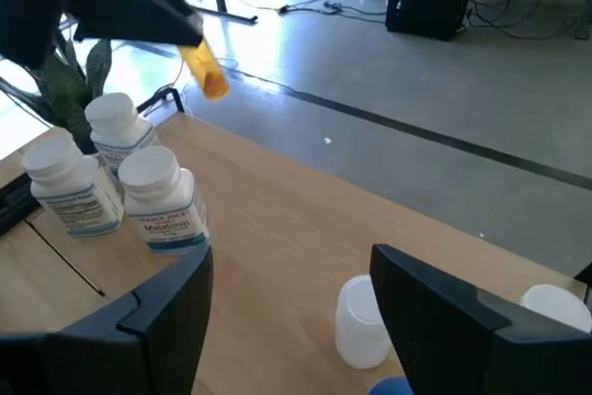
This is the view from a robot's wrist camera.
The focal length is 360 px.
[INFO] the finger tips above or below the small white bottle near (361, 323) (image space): Above
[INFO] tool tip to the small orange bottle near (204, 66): 21.2 cm
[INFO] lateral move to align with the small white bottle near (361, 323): Right: 3.7 cm
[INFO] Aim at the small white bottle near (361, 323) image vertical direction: Down
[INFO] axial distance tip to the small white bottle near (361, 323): 4.5 cm
